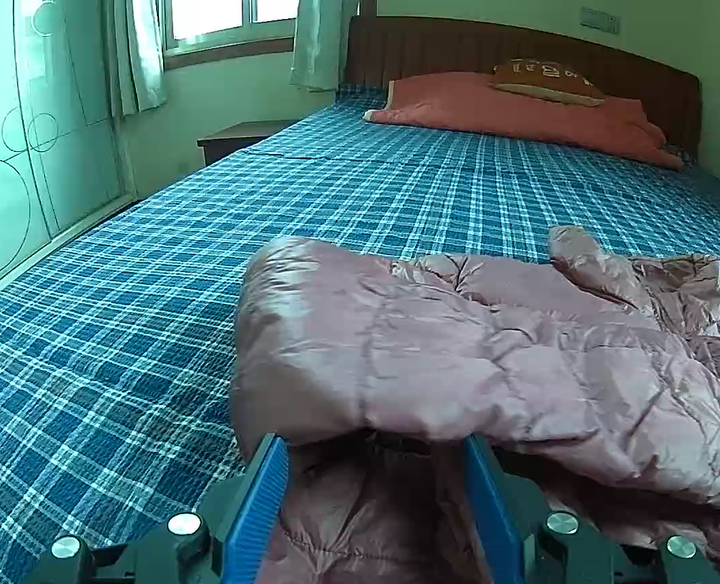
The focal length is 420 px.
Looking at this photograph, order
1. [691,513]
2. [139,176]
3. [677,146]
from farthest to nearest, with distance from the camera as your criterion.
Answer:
[139,176] > [677,146] > [691,513]

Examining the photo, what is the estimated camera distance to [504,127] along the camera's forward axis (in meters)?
1.162

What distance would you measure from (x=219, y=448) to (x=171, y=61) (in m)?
2.208

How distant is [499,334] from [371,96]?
5.348 ft

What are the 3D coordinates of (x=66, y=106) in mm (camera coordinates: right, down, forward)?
(-1367, -926, 1473)

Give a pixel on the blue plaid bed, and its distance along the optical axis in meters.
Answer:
(106, 308), 0.323 meters

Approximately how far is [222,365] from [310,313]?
125 millimetres

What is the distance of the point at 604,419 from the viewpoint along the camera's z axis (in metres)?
0.133

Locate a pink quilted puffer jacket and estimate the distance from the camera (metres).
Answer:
[512,351], 0.164 metres

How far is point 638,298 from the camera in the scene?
0.950ft

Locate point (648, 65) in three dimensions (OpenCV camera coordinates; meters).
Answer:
(1.184, -1.010, 1.263)

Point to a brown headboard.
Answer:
(512,51)

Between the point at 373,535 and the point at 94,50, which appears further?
the point at 94,50

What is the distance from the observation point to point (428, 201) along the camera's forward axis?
518 millimetres

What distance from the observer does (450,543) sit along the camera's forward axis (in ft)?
0.438

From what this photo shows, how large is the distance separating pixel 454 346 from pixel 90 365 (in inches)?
10.08

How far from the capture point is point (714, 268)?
0.300 m

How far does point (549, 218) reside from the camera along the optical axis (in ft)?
1.648

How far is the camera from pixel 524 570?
59 millimetres

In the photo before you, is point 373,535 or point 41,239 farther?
point 41,239

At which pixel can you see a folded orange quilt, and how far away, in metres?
(519, 112), 1.181 metres
